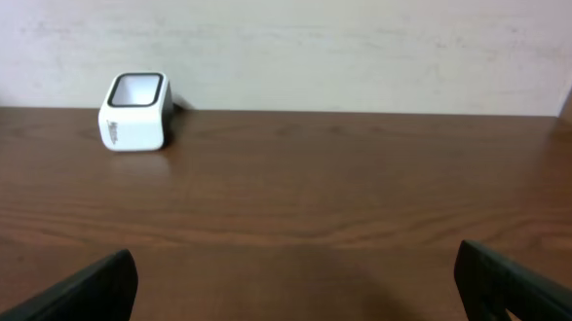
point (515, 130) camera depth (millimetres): 544
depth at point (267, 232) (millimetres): 328
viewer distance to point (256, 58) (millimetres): 548
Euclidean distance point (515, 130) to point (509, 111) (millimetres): 73
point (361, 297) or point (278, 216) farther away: point (278, 216)
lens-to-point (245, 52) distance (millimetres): 541
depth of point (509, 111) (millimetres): 598
